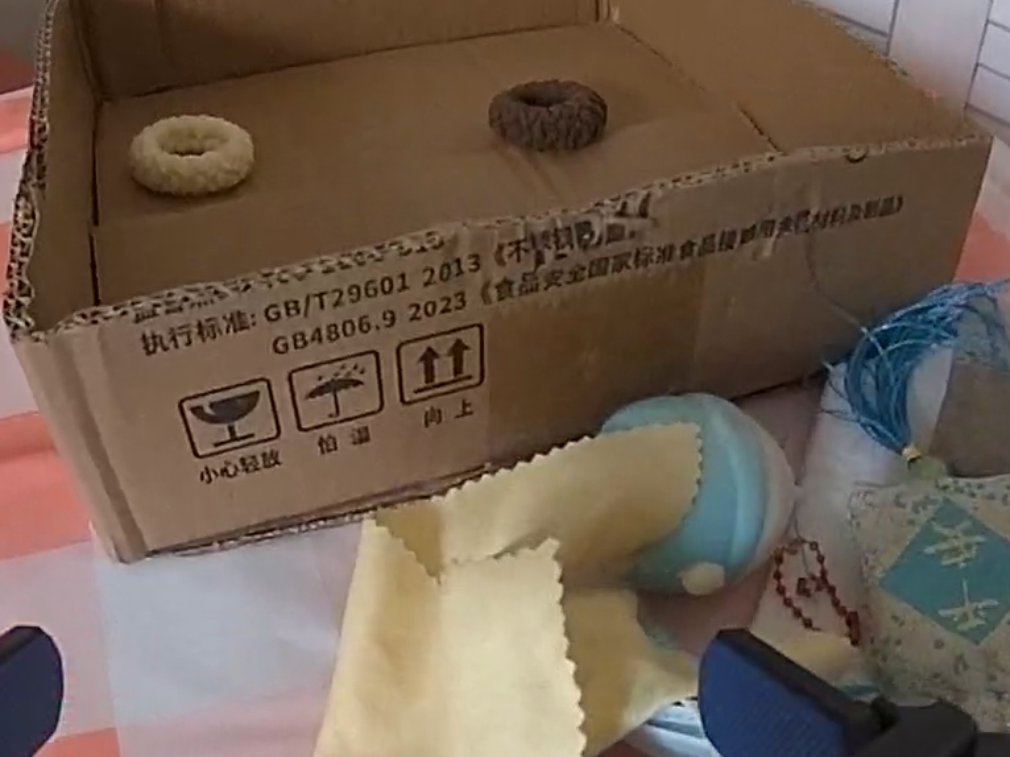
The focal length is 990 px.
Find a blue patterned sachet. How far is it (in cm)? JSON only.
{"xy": [953, 588], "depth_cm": 18.6}
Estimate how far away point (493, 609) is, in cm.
16.9
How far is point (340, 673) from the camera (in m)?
0.197
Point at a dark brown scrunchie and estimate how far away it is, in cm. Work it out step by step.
Pixel: (547, 116)
Endpoints: (488, 116), (608, 116)
Size in pixels = 608 - 488 = 120 px
Real size ~ 4.2 cm
Depth = focal length * real size / size in pixels = 990 * 4.2 / 120 = 34.6 cm
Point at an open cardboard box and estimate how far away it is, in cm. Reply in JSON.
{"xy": [459, 391], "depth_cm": 22.9}
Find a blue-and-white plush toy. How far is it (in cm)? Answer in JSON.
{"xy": [710, 496], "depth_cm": 20.0}
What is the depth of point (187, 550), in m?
0.241
